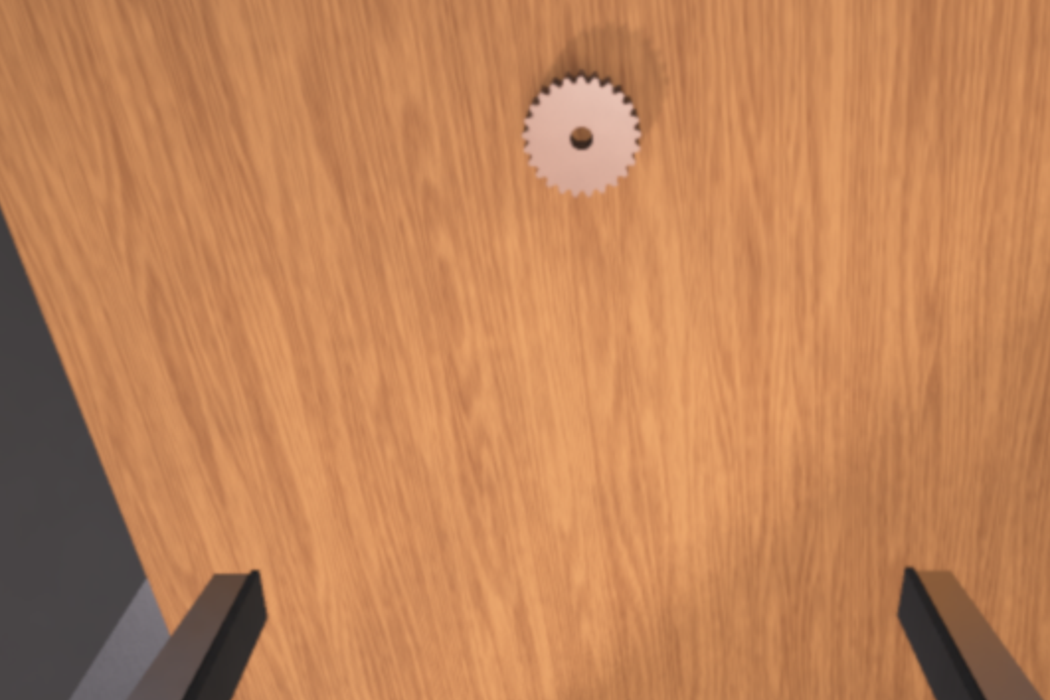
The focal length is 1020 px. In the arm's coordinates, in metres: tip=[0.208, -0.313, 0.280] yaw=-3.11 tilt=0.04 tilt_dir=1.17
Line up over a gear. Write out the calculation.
Gear: pixel (576, 111)
Where the gripper would land: (591, 150)
Offset right in the picture ~ -0.006 m
Offset up in the picture ~ 0.014 m
Picture right, in the arm's axes = (cos(yaw), sin(yaw)) = (cos(-3.11), sin(-3.11)) = (-1.000, -0.032)
Picture up, in the arm's axes = (-sin(yaw), cos(yaw)) = (0.032, -1.000)
Move = offset right * picture right + offset up * picture up = -0.006 * (-1.000, -0.032) + 0.014 * (0.032, -1.000) = (0.006, -0.014) m
Goal = tip + move = (0.208, -0.313) + (0.006, -0.014) = (0.214, -0.327) m
Length of the move = sqrt(0.006**2 + (-0.014)**2) = 0.015 m
Already lined up (within 0.02 m)? 0.015 < 0.02, so yes
